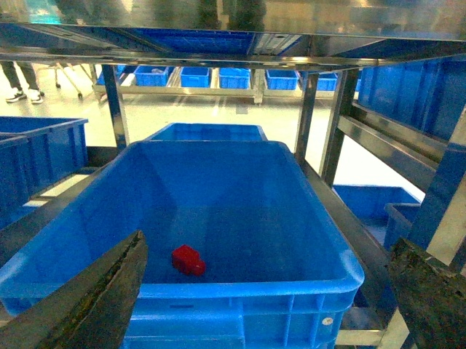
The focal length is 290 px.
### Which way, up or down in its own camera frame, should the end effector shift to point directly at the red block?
Down

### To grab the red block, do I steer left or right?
Left

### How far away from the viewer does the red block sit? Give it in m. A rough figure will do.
0.48 meters

